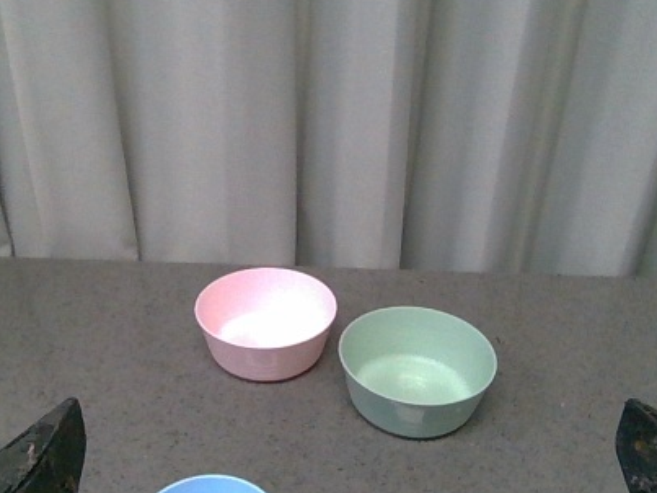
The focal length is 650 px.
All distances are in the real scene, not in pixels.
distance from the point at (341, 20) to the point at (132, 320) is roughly 13.2 inches
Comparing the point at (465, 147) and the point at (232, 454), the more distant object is the point at (465, 147).
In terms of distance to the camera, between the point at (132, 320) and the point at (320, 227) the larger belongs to the point at (320, 227).
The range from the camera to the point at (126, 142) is 25.6 inches.
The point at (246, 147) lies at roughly 24.6 inches from the camera.
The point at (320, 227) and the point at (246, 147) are 5.2 inches apart.
